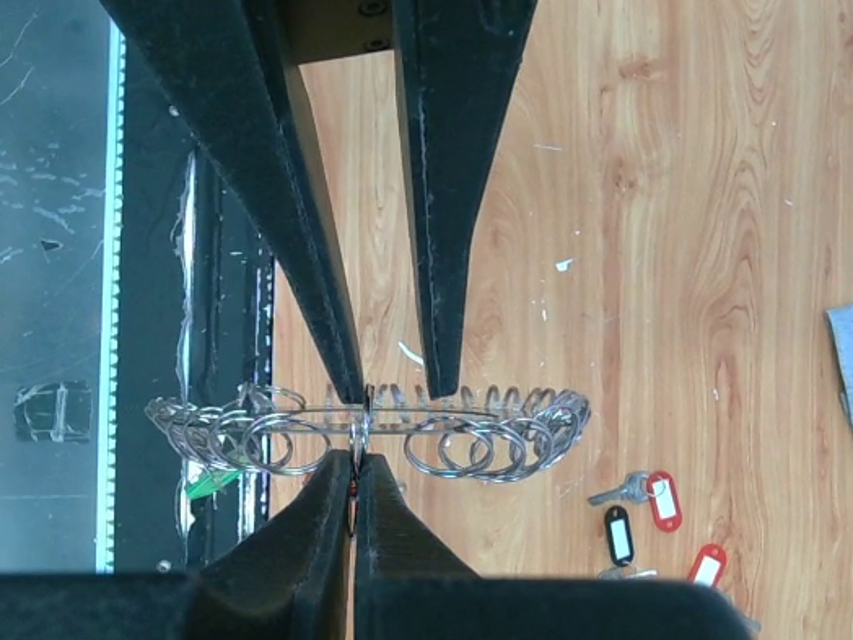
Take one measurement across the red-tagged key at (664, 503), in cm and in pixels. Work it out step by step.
Physical size ≈ 4.8 cm
Endpoints: (656, 473), (672, 531)
Apparent size = √((672 - 656)² + (531 - 473)²) = 60 px
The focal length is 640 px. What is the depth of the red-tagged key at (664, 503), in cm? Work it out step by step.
Depth = focal length × physical size / apparent size = 640 × 4.8 / 60 = 51.2 cm
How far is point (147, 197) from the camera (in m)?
0.484
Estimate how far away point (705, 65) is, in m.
0.503
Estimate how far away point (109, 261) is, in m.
0.484
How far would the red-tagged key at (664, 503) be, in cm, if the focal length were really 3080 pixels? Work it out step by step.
Depth = focal length × physical size / apparent size = 3080 × 4.8 / 60 = 246.4 cm
